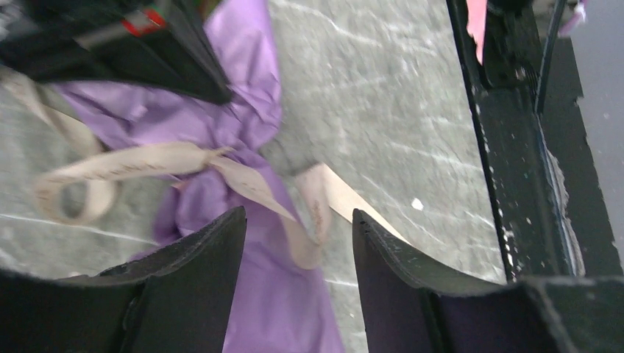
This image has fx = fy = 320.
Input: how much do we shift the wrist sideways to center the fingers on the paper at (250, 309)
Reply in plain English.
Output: That's 1.5in left.
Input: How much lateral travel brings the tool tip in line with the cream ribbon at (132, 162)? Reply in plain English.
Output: Something like 4.4in left.
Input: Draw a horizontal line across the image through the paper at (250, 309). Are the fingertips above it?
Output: Yes.
